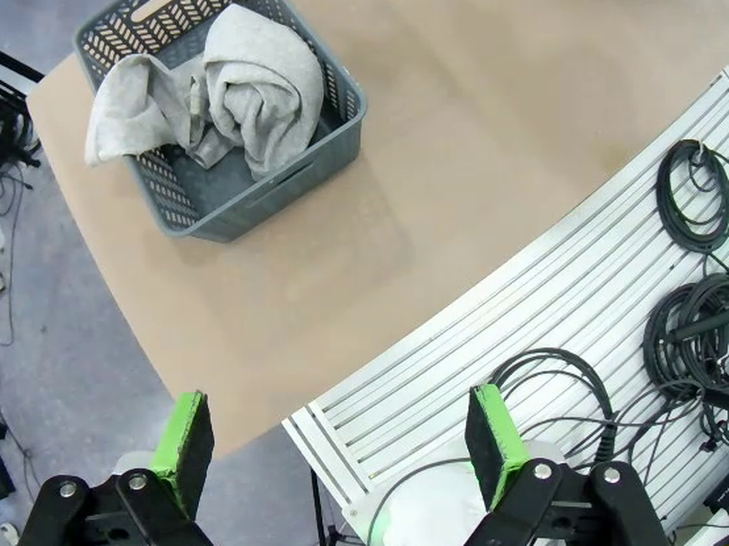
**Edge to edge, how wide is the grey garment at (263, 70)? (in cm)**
It's about 12.3 centimetres across.

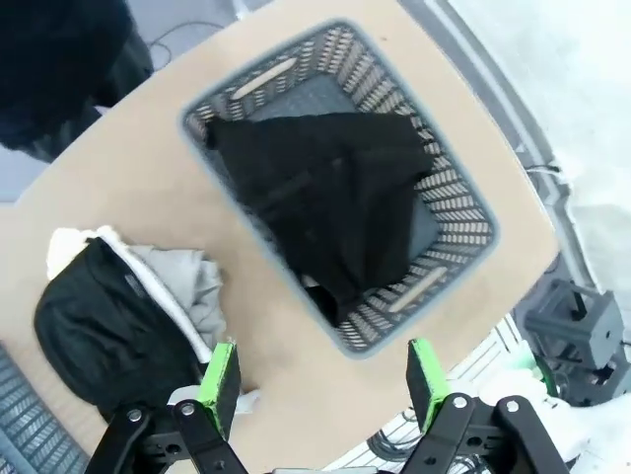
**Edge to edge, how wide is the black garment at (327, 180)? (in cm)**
It's about 17.1 centimetres across.

